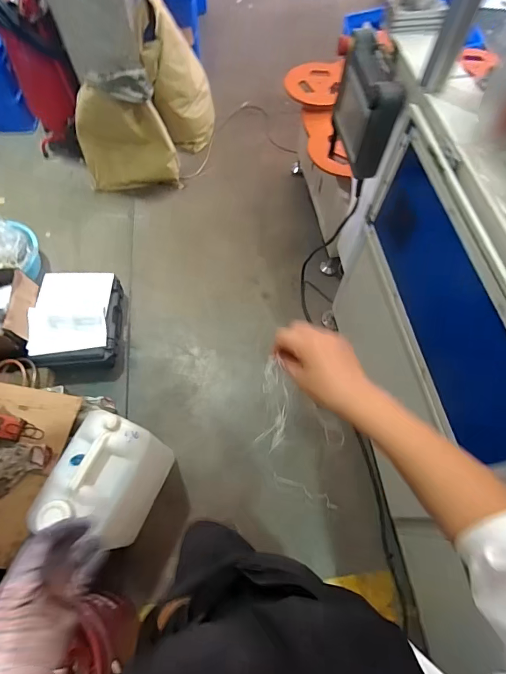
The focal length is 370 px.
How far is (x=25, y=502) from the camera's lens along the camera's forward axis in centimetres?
116.6

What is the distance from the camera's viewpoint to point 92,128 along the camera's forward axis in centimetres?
163.7

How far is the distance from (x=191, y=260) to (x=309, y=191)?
2.237ft

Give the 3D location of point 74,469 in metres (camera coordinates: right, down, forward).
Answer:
(-0.472, 0.351, 0.973)

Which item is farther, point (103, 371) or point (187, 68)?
point (187, 68)

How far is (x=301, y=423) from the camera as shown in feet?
4.368

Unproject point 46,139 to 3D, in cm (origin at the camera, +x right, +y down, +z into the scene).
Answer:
(-111.3, -106.3, 198.7)

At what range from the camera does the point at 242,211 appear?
1.955 metres

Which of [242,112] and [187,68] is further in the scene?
[242,112]

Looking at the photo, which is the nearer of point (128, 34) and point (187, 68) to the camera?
point (128, 34)

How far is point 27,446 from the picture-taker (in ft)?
3.890

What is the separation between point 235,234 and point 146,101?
694 mm

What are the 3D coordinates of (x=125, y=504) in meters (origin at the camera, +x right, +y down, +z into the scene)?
(-0.351, 0.461, 1.014)

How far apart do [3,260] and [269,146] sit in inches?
56.09

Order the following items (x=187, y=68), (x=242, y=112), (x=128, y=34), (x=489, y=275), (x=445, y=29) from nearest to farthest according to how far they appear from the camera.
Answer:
(x=489, y=275)
(x=445, y=29)
(x=128, y=34)
(x=187, y=68)
(x=242, y=112)

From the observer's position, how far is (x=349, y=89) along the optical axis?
94.4 cm

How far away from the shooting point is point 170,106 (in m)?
1.816

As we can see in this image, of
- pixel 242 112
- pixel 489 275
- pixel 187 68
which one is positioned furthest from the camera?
pixel 242 112

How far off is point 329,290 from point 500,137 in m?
1.117

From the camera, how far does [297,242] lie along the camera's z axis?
5.969 feet

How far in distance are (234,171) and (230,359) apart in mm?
1124

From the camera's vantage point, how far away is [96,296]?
1.494m

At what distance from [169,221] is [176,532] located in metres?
1.449
